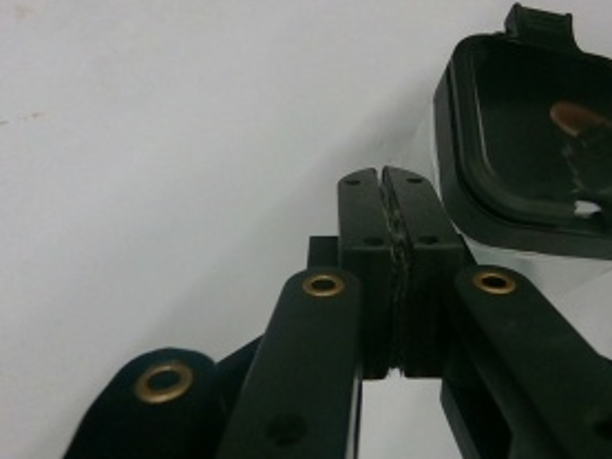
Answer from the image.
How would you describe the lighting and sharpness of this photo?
The photo is dimly lit and somewhat soft and grainy.
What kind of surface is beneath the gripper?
A plain, whitish flat surface
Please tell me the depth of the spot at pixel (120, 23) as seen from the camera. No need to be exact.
10 inches.
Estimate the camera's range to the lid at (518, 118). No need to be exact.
6 inches.
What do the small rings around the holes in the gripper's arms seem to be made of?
Brass or a similar gold-coloured metal
